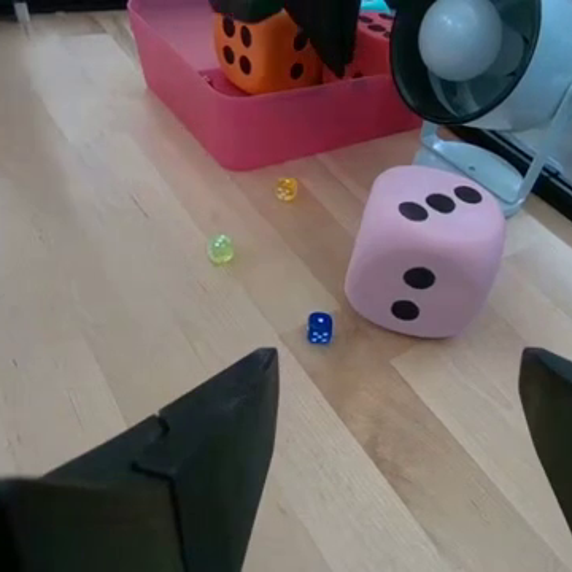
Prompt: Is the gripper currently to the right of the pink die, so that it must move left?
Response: No

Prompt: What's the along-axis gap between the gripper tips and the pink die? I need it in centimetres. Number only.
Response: 16.7

